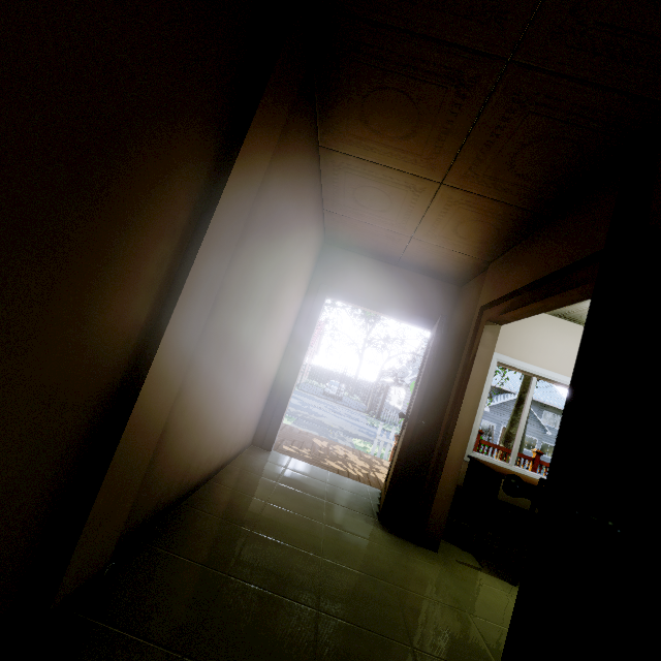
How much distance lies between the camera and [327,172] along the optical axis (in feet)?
9.53

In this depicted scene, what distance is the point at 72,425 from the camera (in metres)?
1.01

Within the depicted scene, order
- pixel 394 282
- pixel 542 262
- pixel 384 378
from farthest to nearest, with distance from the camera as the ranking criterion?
pixel 384 378 → pixel 394 282 → pixel 542 262

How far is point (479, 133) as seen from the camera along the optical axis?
1.99 m

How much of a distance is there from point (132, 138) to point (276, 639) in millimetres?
1954

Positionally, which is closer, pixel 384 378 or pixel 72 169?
pixel 72 169

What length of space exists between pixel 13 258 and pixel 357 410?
24887 mm

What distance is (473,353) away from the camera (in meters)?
3.17

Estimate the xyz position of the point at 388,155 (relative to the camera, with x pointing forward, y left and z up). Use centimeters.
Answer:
(243, -43, 129)

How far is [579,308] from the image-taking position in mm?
3807

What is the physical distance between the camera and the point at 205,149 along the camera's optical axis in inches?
46.9

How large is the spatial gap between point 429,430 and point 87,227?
11.9 ft

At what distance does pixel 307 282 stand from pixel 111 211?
328 centimetres

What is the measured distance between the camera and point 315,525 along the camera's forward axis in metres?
2.61

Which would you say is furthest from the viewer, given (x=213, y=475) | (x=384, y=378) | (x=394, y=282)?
(x=384, y=378)

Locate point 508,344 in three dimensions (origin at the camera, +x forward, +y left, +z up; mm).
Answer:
(4250, -2291, -179)

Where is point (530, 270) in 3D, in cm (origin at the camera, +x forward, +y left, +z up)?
(254, -154, 46)

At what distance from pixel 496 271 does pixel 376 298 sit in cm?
153

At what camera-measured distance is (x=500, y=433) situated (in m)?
30.8

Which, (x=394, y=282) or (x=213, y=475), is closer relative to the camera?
(x=213, y=475)

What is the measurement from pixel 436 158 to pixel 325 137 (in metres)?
0.83

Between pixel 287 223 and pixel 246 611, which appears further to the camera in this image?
pixel 287 223

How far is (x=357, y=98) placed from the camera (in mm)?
2037
